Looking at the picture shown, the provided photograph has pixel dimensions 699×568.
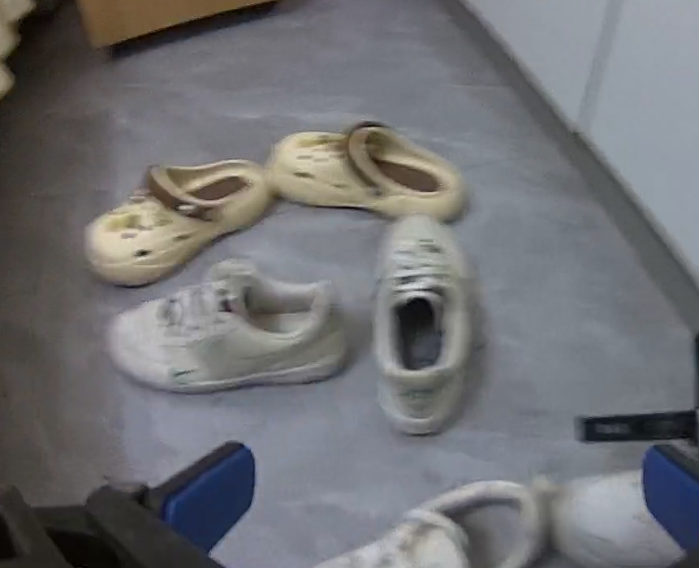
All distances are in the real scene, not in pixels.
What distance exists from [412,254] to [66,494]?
444 millimetres

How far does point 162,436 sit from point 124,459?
0.048m

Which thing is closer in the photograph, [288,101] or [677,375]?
[677,375]

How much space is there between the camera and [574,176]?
774 mm

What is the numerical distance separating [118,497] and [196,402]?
533 mm

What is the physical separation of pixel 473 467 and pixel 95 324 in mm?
462

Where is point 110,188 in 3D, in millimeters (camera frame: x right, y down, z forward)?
(-355, -139, 827)

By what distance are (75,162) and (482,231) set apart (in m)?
0.639

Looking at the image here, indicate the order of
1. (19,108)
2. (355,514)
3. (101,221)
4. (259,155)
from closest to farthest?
(355,514) → (101,221) → (259,155) → (19,108)

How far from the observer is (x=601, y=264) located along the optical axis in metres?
0.677

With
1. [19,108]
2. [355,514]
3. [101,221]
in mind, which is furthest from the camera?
[19,108]

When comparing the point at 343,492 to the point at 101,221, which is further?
the point at 101,221

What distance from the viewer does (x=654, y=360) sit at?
0.587 meters

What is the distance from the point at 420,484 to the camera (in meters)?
0.530

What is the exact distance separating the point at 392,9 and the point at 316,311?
800mm

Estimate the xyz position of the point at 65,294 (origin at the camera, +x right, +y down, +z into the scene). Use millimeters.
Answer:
(-368, 11, 712)

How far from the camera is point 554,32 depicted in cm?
68.7

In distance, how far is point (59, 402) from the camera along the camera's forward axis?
2.018ft

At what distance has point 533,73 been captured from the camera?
772mm

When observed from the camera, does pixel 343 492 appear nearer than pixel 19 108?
Yes

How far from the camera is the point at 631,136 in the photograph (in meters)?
0.592

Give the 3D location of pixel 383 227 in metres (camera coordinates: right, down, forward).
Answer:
(0.041, -0.069, 0.730)

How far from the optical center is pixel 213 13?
1.149 m
